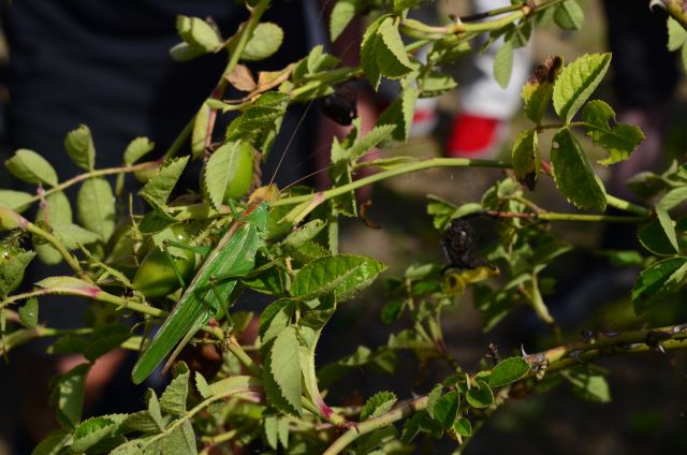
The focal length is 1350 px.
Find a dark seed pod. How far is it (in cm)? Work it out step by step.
Location: (459, 245)
Endpoints: (456, 218), (462, 268)
Span in the image = sqrt((462 - 456)**2 + (268 - 218)**2) = 50 px
Actual span ~ 1.4 cm
Depth = focal length * actual span / span in the image = 1350 * 1.4 / 50 = 37.8 cm
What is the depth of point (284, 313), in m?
0.32
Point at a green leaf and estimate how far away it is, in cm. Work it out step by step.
Location: (335, 277)
Endpoints: (291, 287), (385, 266)
Span in the image = sqrt((385 - 291)**2 + (287 - 266)**2) = 96 px
Actual span ~ 2.2 cm
Depth = focal length * actual span / span in the image = 1350 * 2.2 / 96 = 30.9 cm
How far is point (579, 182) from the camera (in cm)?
32.1
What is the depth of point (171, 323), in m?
0.33
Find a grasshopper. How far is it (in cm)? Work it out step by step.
Location: (208, 289)
Endpoints: (137, 383), (266, 203)
Span in the image = sqrt((266 - 137)**2 + (383 - 203)**2) = 221 px
Actual span ~ 5.4 cm
Depth = focal length * actual span / span in the image = 1350 * 5.4 / 221 = 33.0 cm
